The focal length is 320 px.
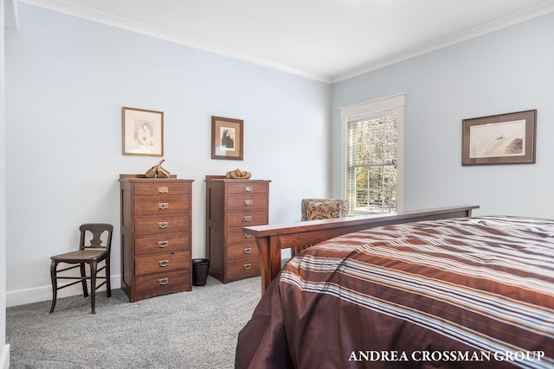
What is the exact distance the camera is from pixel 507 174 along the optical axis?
3152 mm

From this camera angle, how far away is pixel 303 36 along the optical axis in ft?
11.6

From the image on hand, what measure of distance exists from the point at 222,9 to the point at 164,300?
2.71 meters

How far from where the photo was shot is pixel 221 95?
3881 mm

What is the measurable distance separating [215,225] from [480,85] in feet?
10.4

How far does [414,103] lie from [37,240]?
4.22m

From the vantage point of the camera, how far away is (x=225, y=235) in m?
3.40

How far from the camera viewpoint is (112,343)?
211 centimetres

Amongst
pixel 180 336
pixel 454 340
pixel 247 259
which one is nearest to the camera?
pixel 454 340

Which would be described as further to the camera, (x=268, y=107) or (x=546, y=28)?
(x=268, y=107)

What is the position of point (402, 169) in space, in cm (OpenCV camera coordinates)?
(159, -19, 407)

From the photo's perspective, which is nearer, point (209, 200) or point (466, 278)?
point (466, 278)

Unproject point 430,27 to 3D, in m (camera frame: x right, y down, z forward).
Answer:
(1.58, -1.62, 3.31)

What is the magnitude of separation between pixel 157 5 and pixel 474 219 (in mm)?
3114

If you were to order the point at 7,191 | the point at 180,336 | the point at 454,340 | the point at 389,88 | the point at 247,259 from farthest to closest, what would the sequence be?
the point at 389,88, the point at 247,259, the point at 7,191, the point at 180,336, the point at 454,340

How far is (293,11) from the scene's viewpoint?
9.88ft

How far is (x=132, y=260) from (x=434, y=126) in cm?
350

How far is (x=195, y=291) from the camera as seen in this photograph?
313 cm

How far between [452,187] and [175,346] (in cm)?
317

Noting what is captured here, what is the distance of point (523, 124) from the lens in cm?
304

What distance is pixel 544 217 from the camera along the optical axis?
2.90 meters

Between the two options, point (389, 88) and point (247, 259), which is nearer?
point (247, 259)

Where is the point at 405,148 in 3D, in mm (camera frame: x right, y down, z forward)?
(1612, -456, 4039)
